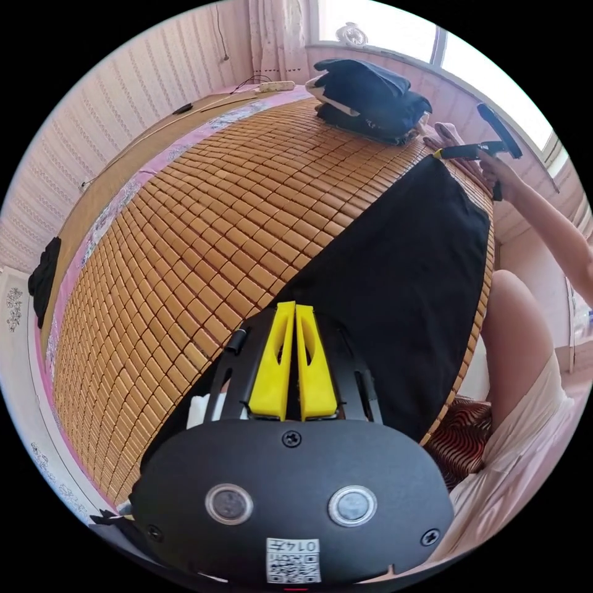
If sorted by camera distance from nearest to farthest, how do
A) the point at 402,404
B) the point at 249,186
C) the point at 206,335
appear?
the point at 402,404
the point at 206,335
the point at 249,186

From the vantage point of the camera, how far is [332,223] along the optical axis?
0.30 metres

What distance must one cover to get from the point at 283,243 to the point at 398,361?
0.879ft

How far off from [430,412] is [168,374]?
44.4cm

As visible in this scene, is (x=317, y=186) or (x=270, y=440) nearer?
(x=270, y=440)

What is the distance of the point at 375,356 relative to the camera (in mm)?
224

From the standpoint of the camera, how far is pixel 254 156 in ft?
1.19

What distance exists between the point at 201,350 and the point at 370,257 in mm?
315

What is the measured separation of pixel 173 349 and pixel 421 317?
0.42 meters

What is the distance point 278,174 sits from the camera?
340 millimetres

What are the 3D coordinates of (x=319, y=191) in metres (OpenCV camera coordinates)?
(0.045, -0.234, 0.323)

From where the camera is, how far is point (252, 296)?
0.28 m

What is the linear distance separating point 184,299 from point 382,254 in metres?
0.35

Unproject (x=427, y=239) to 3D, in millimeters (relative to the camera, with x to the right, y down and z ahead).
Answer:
(251, -121, 270)

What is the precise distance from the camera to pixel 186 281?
0.28 meters

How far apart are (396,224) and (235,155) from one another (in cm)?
46.6

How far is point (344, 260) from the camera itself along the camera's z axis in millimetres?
265

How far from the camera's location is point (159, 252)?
0.30 m

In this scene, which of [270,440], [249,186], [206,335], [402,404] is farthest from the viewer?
[249,186]

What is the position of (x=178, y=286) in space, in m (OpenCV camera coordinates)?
(-0.225, -0.030, 0.282)

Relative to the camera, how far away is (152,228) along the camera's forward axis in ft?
1.05

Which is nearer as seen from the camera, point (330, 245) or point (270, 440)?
point (270, 440)

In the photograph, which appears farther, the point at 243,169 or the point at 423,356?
the point at 243,169
